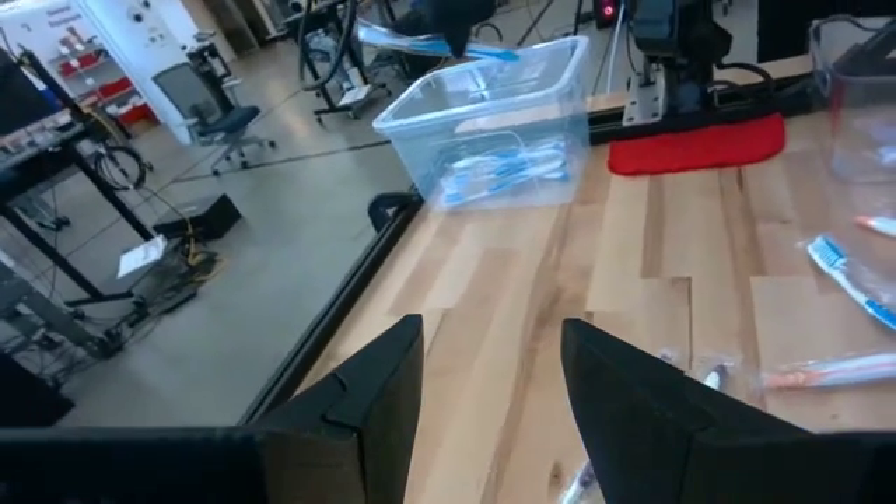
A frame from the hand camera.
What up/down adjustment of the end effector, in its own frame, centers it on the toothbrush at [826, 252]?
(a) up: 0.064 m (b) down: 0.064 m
(b) down: 0.064 m
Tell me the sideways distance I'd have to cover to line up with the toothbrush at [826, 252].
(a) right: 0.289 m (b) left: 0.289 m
(a) right: 0.289 m
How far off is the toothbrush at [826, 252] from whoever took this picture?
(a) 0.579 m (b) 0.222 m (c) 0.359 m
(c) 0.359 m
